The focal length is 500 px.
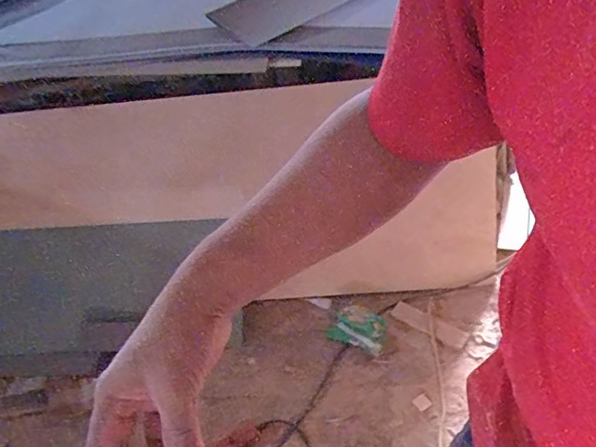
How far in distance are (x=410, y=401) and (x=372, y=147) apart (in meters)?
1.059

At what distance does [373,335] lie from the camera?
1383 millimetres

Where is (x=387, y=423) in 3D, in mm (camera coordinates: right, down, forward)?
(227, 505, 1254)

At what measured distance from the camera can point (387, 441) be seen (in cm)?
122.5

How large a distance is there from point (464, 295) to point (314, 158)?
117.4 centimetres

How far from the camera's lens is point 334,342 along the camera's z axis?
138.5 cm

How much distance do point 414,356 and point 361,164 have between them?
108.1 cm

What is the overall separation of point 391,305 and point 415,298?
7.6 cm

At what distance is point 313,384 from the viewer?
133.6 centimetres

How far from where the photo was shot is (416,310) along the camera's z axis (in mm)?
1425

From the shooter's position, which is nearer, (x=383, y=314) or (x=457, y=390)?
(x=457, y=390)

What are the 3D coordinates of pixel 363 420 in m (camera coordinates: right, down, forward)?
(0.169, 0.503, 1.270)

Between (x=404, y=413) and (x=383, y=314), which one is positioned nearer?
(x=404, y=413)

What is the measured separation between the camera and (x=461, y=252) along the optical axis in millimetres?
1459

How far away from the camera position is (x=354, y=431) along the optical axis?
1257 mm

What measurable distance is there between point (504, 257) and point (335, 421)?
69.6cm

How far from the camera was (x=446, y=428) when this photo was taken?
1.214 m

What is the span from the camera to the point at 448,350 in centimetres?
135.3

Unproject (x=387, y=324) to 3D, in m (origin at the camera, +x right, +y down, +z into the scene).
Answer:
(0.253, 0.284, 1.398)

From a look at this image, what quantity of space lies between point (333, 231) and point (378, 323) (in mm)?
1041

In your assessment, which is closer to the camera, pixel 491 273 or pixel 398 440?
pixel 398 440
